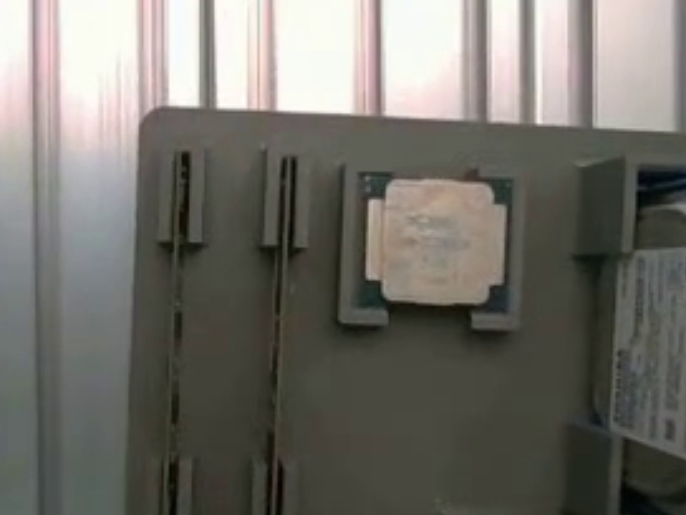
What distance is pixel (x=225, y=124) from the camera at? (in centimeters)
About 35.9 centimeters
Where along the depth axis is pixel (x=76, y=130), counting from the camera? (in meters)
About 0.357 meters
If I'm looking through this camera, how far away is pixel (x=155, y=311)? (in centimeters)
About 35.3 centimeters
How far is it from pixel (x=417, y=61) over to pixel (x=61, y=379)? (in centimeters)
About 17.6 centimeters
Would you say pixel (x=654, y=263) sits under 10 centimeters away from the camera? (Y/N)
N
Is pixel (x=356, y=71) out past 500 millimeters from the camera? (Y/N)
N
